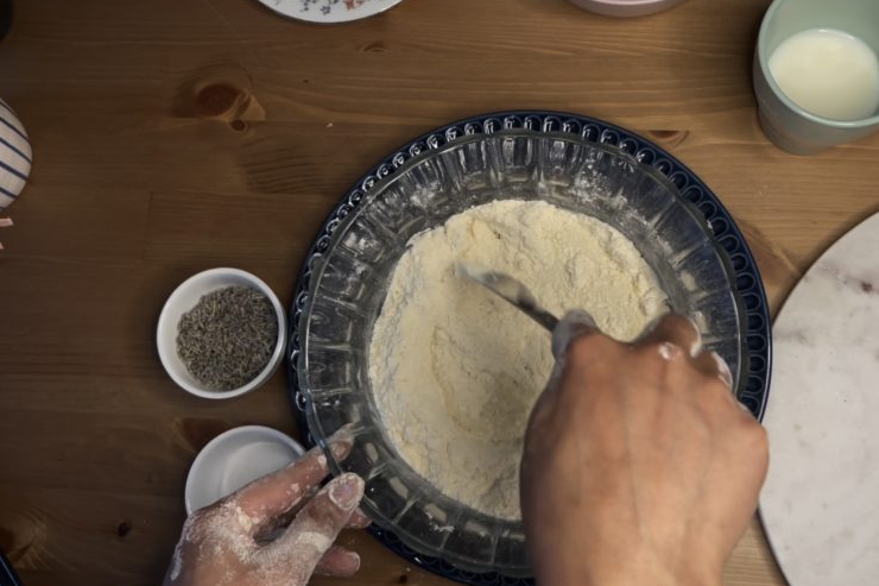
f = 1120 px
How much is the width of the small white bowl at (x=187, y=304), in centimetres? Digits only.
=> 7.6
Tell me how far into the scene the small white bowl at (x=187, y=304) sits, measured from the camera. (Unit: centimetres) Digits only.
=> 65.6
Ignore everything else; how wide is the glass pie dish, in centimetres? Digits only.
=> 25.5
